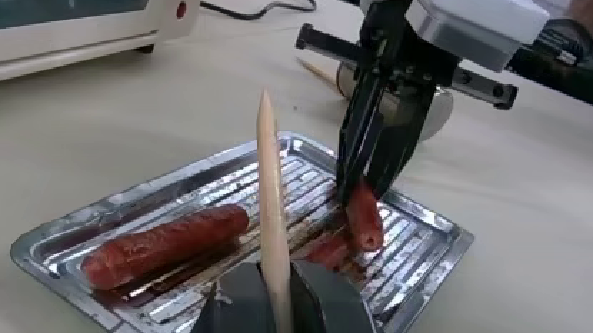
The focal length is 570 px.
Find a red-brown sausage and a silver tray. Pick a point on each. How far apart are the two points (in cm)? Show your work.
Red-brown sausage: at (135, 255), depth ≈ 22.1 cm
Silver tray: at (153, 312), depth ≈ 21.3 cm
Offset in the image plane ≈ 2.3 cm
Depth offset = 22.1 - 21.3 = 0.8 cm
Straight-line distance = √(offset in the image plane² + depth offset²) = √(2.3² + 0.8²) = 2.4 cm
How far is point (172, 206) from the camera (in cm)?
27.4
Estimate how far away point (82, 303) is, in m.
0.205
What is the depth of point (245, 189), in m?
0.299
